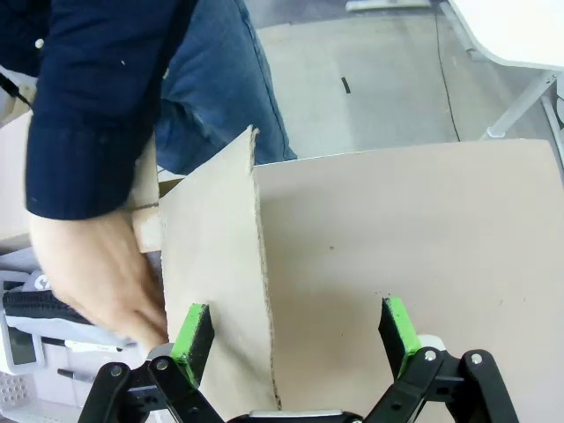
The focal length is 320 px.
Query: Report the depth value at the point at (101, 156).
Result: 17.3 centimetres
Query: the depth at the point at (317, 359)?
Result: 28.7 centimetres
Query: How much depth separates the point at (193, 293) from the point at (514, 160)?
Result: 12.1 centimetres
